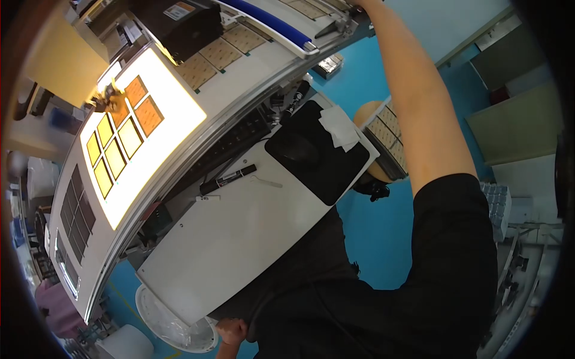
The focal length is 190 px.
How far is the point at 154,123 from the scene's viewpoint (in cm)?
24.4

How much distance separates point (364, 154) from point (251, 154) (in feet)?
0.938

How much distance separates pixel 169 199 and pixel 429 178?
0.501 m

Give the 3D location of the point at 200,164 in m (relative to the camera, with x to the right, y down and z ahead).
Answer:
(-0.205, -0.030, 0.379)

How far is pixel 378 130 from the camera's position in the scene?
45.9cm

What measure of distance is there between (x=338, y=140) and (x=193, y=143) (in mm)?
326

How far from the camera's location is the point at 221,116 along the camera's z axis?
0.876ft

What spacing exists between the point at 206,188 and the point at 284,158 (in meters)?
0.194

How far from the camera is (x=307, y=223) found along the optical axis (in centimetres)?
41.7

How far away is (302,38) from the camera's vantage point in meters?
0.262

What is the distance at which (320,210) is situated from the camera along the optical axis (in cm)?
42.3

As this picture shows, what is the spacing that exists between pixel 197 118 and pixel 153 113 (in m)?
0.099

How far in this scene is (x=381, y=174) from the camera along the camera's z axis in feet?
1.719

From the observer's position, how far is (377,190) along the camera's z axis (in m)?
0.798

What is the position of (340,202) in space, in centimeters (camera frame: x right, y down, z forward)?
(26.3, 13.5, 96.3)

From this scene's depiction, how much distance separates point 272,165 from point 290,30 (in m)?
0.294

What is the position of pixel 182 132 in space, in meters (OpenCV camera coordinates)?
(-0.175, -0.072, 0.252)

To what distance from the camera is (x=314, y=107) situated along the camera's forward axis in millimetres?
448
